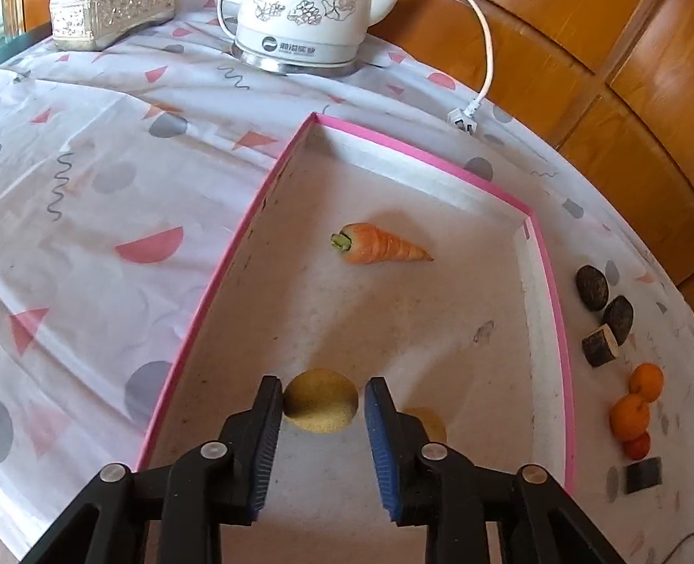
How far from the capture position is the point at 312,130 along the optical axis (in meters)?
0.218

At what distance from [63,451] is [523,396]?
23.9 centimetres

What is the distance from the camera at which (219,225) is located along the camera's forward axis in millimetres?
178

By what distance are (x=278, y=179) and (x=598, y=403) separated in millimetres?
290

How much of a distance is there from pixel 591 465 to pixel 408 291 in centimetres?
19.2

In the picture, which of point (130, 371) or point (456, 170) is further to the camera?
point (456, 170)

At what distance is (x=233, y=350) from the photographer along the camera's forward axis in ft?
0.458

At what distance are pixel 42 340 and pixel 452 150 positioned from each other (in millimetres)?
322

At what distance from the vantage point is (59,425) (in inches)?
3.71

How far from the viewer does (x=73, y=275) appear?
13.2cm

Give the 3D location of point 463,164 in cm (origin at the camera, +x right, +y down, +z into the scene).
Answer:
(10.5, -10.6, 27.9)

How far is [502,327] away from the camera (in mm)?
198

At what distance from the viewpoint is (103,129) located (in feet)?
0.633

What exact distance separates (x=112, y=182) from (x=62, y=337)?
0.108 m

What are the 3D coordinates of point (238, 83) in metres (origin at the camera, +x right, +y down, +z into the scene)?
(-0.097, -0.186, 0.265)

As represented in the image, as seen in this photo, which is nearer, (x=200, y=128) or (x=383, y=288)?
(x=383, y=288)

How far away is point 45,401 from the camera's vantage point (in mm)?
96

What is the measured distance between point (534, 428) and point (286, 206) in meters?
0.198

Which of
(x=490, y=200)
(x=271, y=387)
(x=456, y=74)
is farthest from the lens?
(x=456, y=74)

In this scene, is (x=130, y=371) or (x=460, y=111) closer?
(x=130, y=371)

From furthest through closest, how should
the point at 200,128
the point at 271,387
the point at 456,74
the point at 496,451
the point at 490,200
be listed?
the point at 456,74 > the point at 490,200 > the point at 200,128 > the point at 496,451 > the point at 271,387

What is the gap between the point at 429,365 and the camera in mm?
167

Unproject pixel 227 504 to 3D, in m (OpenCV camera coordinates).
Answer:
(-0.025, 0.047, 0.058)
